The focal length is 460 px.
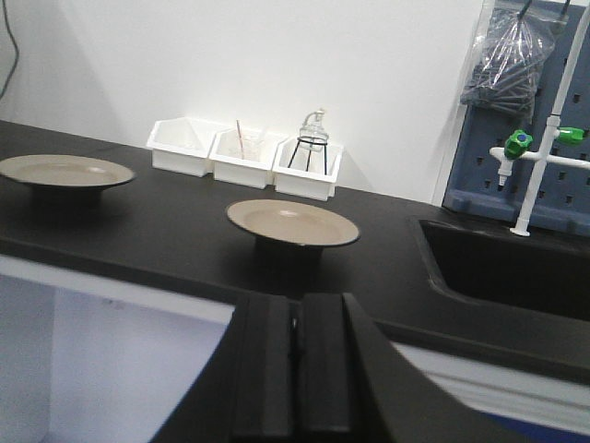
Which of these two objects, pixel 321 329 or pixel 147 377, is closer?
pixel 321 329

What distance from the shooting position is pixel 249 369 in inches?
3.43

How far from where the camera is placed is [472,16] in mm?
1156

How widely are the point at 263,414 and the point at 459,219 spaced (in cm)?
114.0

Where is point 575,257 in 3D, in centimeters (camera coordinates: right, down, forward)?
(62.7, 11.0, 103.5)

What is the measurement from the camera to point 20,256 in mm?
615

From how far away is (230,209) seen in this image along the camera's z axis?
74.7cm

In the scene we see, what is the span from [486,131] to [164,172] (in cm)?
81.9

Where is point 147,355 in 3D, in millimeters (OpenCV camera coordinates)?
(-347, 345, 1078)

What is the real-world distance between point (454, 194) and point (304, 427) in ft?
3.916

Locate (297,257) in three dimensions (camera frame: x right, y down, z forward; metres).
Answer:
(0.003, 0.076, 0.703)

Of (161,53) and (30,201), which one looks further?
(161,53)

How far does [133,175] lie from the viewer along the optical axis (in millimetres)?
849

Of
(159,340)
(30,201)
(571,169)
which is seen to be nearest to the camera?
(30,201)

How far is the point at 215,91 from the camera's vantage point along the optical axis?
1.293 m

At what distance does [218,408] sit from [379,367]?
0.098ft

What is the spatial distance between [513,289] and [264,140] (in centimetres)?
73.7

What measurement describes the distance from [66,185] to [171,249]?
0.704 ft

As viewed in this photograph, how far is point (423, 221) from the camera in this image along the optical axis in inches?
42.43

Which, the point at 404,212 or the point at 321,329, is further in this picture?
the point at 404,212

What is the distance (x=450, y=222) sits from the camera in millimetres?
1097

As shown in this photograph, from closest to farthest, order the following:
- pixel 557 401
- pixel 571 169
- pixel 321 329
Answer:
pixel 321 329, pixel 557 401, pixel 571 169

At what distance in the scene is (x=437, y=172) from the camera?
49.50 inches
